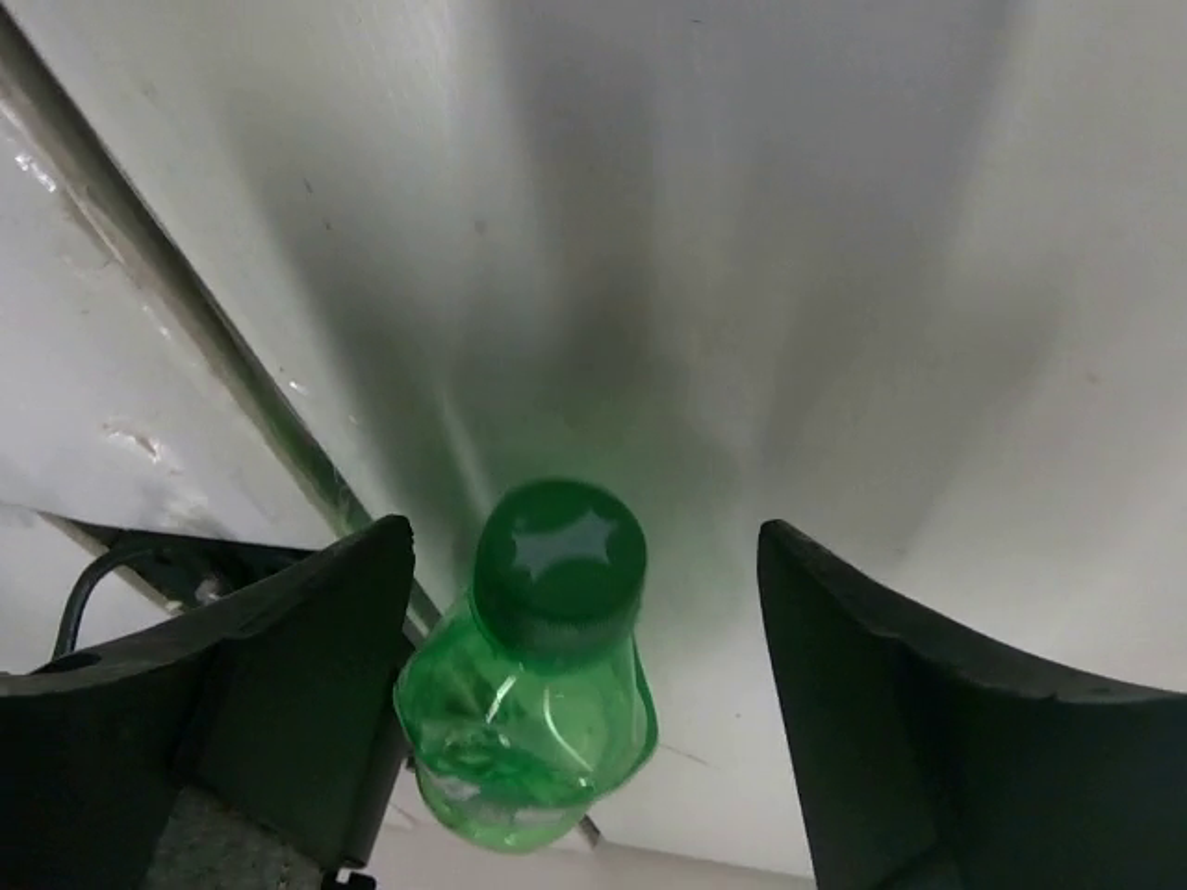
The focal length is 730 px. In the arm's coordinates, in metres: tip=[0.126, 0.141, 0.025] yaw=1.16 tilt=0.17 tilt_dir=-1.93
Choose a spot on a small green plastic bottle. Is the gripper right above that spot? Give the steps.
Small green plastic bottle: pixel (548, 640)
Going straight down, the gripper lands at: (581, 533)
Offset right in the picture ~ 0.001 m
Offset up in the picture ~ 0.011 m (as if seen from straight overhead; perspective puts the point's pixel below the landing spot)
Picture right, in the arm's axes = (cos(yaw), sin(yaw)) = (cos(1.16), sin(1.16)) = (0.399, 0.917)
Picture up, in the arm's axes = (-sin(yaw), cos(yaw)) = (-0.917, 0.399)
Move = offset right * picture right + offset up * picture up = 0.001 * (0.399, 0.917) + 0.011 * (-0.917, 0.399) = (-0.010, 0.005) m
Target = tip + move = (0.126, 0.141) + (-0.010, 0.005) = (0.116, 0.146) m
Distance to move = sqrt((-0.010)**2 + 0.005**2) = 0.011 m
Lined up (within 0.02 m)? 0.011 < 0.02, so yes
